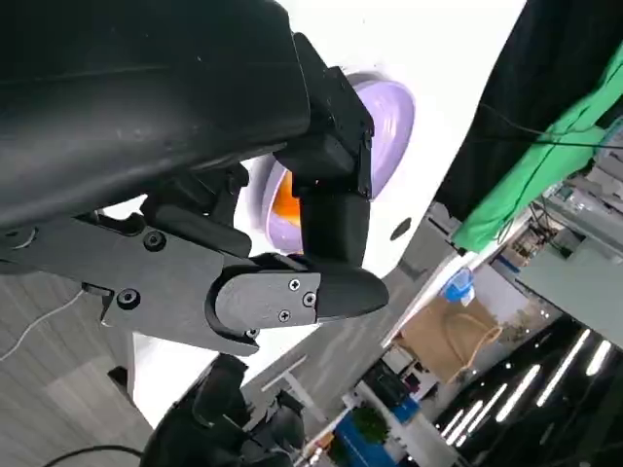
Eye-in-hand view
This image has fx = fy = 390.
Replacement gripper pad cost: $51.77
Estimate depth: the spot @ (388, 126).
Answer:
The spot @ (388, 126) sits about 0.39 m away.
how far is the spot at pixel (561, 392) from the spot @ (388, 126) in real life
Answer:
Approximately 4.77 m.
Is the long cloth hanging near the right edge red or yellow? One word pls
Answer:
Green
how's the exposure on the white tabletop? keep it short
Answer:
Very bright, looks blown out
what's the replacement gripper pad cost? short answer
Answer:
$51.77
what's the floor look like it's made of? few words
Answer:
Grey wood or wood-look planks
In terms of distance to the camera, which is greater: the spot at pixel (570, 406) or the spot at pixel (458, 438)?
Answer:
The spot at pixel (458, 438) is deeper.
